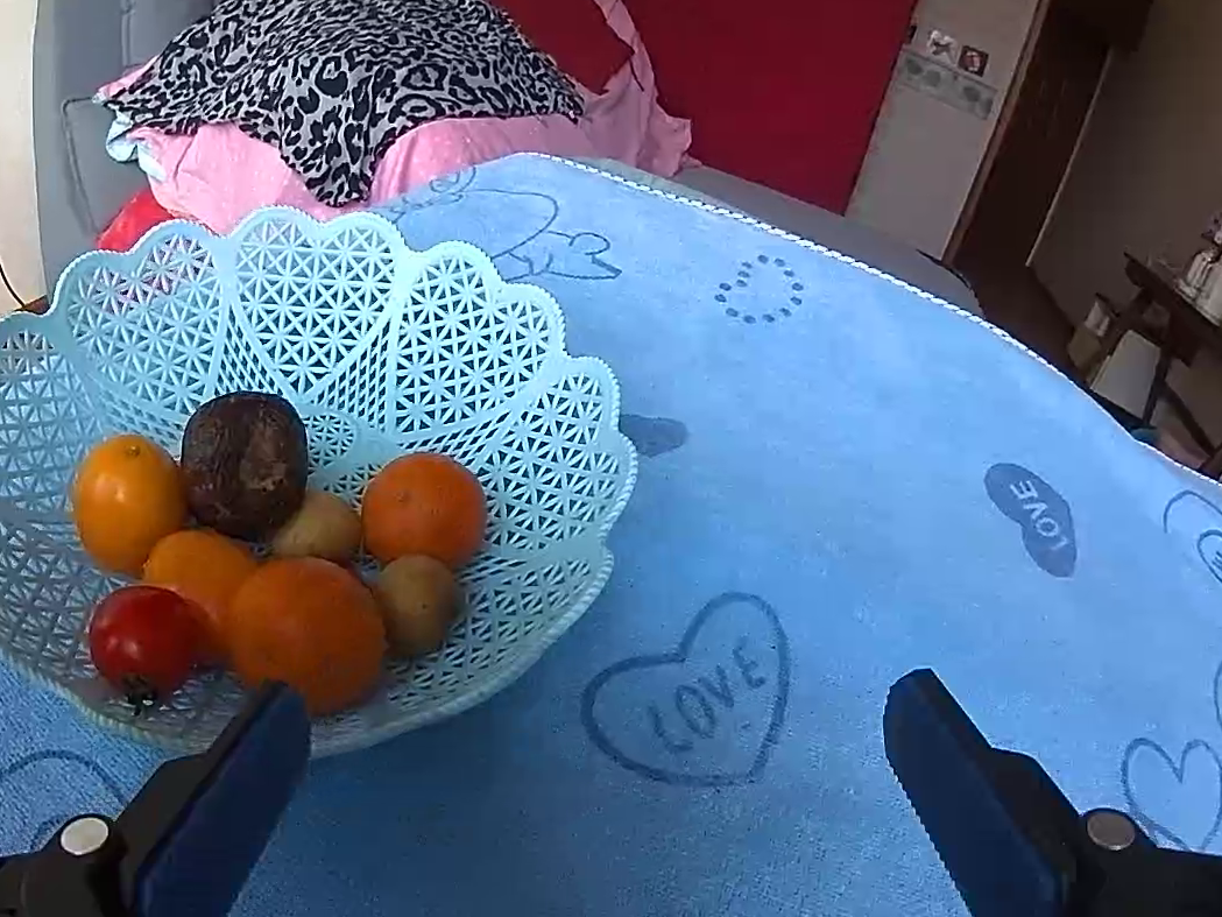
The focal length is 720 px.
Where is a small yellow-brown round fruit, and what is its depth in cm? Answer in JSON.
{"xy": [418, 593], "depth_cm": 18.7}
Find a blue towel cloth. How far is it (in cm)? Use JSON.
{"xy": [645, 914], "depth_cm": 15.8}
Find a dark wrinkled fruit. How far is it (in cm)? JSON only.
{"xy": [244, 441], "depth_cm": 18.1}
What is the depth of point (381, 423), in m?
0.27
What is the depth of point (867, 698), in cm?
22.4
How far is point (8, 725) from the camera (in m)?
0.14
